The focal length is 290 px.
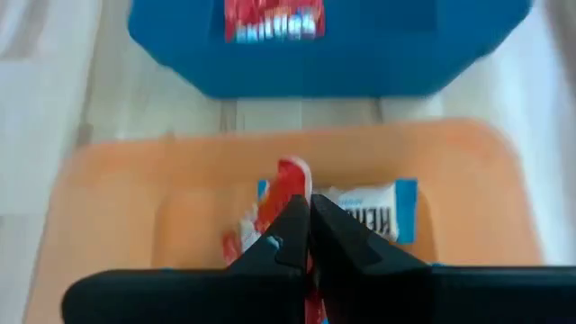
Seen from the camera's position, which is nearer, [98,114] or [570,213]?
[570,213]

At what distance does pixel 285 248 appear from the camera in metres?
0.07

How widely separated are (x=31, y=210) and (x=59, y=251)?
0.130 feet

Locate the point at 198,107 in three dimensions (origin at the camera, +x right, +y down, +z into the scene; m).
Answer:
(-0.061, -0.037, 0.205)

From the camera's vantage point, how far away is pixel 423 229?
0.16 m

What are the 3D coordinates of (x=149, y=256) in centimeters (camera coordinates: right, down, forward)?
(-8.3, 5.9, 17.8)

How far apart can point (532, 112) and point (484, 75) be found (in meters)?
0.04

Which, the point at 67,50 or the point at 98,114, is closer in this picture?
the point at 98,114

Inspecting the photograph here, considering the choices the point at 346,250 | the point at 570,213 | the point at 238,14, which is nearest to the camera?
the point at 346,250

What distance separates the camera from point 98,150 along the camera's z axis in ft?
0.67

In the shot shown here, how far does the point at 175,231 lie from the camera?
179 millimetres

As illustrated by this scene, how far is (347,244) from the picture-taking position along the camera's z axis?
0.227ft

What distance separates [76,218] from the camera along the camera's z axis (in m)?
0.19

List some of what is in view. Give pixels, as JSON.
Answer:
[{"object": "red candy", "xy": [287, 194]}, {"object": "blue-and-white candy", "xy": [371, 216]}]

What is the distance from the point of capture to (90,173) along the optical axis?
0.658 ft

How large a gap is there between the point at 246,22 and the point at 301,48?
9.1 cm

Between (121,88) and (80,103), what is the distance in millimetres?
34

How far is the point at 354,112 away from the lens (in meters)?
0.19
